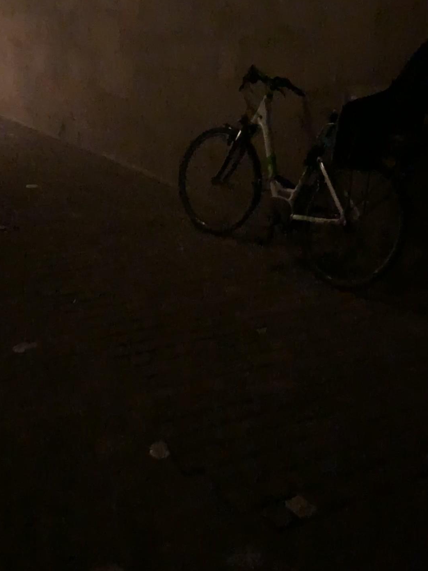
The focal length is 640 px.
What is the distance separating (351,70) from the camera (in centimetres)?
379

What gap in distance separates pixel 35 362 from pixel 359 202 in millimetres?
2073

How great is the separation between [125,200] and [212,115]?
938mm

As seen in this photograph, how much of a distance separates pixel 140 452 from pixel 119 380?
1.56 ft

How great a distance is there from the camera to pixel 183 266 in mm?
3716

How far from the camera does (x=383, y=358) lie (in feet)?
9.05

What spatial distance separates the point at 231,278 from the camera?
3.56 meters

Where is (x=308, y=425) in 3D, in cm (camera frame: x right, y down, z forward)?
(34, 50, 230)

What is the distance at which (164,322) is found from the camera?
305 cm

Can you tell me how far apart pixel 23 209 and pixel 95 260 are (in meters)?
1.20

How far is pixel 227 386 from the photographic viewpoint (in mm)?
2542

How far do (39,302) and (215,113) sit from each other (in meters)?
2.35

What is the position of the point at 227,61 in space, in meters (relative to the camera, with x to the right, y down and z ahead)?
(0.10, -1.66, 4.69)

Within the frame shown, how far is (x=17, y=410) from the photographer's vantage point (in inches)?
92.7

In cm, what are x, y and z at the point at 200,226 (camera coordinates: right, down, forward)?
(-9, -40, 433)

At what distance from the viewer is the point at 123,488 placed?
1979 millimetres

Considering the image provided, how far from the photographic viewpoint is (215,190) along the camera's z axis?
4.42 meters
